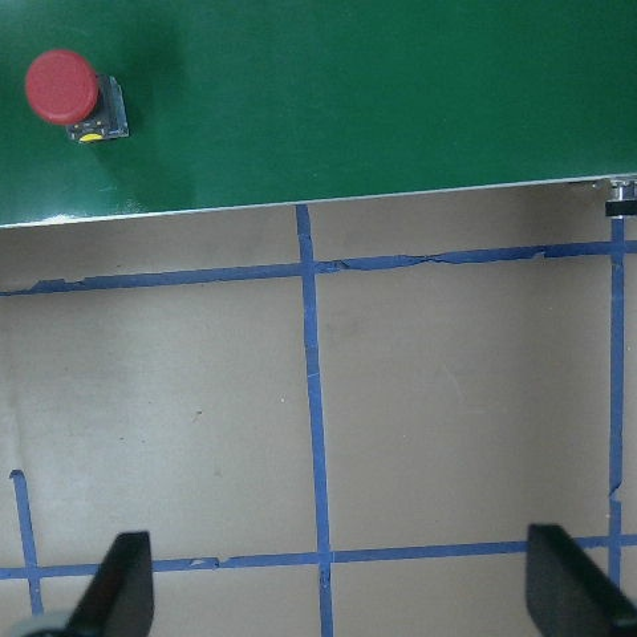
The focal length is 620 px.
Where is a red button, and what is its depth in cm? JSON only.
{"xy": [61, 82], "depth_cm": 34.1}
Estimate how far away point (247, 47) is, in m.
0.388
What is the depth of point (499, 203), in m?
0.471
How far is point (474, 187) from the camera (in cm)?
39.6
